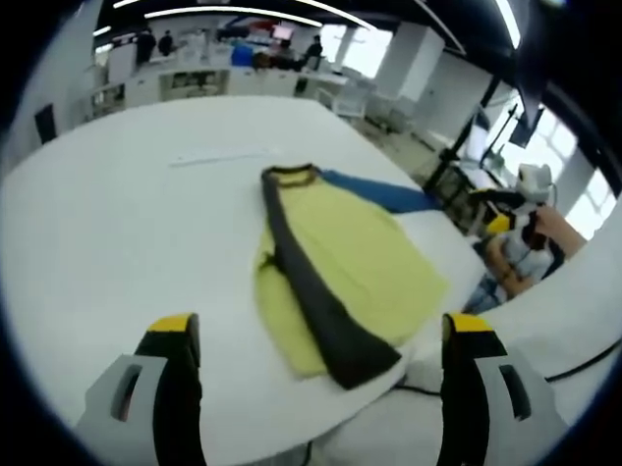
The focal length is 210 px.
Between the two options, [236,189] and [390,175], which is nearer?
[236,189]

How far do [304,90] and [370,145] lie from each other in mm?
3344

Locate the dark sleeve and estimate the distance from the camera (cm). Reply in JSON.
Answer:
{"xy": [311, 293], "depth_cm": 28.6}

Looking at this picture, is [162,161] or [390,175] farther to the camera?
[390,175]

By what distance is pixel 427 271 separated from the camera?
1.304 feet

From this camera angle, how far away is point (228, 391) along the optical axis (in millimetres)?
180

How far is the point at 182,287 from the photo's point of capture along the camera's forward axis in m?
0.248

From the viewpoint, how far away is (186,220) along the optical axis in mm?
320

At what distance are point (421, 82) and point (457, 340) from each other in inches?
189.47

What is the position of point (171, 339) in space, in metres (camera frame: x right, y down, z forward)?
(-0.061, 0.047, 0.067)

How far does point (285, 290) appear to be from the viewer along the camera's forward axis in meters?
0.293

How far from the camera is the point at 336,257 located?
14.11 inches

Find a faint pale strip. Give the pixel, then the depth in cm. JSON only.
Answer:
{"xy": [217, 154], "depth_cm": 46.2}

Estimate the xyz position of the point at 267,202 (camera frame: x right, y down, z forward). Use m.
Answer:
(-0.078, -0.055, 0.368)

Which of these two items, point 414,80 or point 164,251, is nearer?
point 164,251

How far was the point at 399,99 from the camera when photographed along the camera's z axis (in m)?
2.808

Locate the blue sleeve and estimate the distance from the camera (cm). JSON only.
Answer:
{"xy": [375, 192], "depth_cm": 52.8}

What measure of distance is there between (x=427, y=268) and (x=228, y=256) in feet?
1.308

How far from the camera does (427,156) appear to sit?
11.549 ft

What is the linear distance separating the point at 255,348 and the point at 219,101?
943mm
